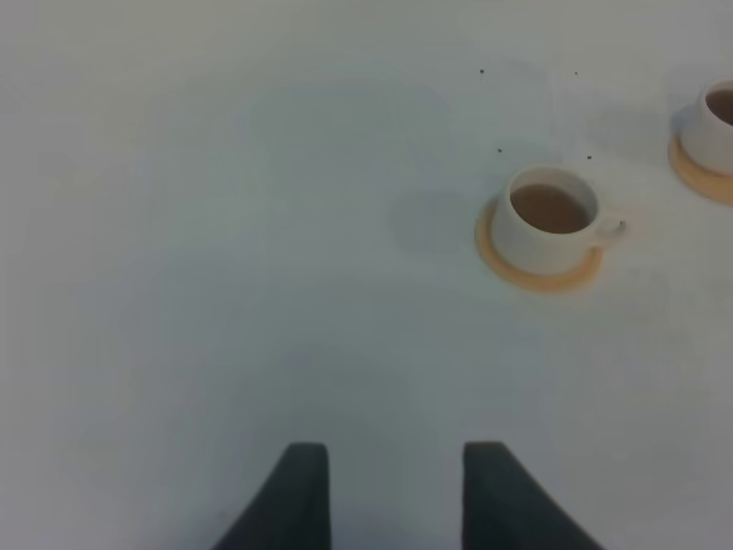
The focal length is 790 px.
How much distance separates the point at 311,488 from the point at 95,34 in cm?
54.6

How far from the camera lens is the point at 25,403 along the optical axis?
40.6cm

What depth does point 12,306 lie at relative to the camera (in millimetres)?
441

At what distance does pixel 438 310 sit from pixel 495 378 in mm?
52

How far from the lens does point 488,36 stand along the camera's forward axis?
59.4 centimetres

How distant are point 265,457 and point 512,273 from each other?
0.173m

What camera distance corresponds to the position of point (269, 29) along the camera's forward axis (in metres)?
0.589

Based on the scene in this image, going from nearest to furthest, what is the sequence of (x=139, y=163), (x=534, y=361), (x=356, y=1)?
(x=534, y=361) → (x=139, y=163) → (x=356, y=1)

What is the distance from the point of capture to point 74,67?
0.556m

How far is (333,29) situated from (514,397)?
0.321 metres

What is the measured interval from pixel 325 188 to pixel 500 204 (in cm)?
11.5

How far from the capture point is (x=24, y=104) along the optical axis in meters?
0.533

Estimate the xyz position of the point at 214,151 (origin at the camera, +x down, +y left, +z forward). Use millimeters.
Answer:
(-80, 98, 515)

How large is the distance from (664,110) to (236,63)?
302 millimetres

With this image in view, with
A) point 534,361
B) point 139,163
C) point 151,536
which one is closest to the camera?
point 151,536

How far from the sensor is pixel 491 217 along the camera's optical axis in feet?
1.575

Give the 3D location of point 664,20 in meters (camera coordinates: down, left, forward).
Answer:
(-0.196, -0.230, 0.613)

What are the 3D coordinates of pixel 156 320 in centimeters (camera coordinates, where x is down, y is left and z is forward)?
(2.5, 11.4, 43.7)

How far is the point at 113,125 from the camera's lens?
1.722 ft

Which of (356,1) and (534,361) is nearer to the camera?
(534,361)

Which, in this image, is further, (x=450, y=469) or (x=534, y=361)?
(x=534, y=361)

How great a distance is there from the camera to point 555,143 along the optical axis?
1.742ft
